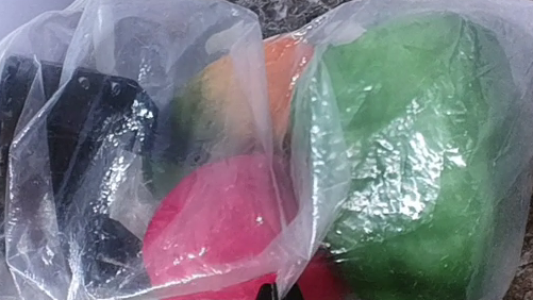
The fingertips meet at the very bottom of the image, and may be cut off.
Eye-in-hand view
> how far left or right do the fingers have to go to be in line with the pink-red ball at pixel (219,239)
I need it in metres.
0.017 metres left
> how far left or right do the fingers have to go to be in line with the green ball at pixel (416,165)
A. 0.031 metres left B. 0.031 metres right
B
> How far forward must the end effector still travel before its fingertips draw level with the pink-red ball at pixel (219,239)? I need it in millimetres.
9 millimetres
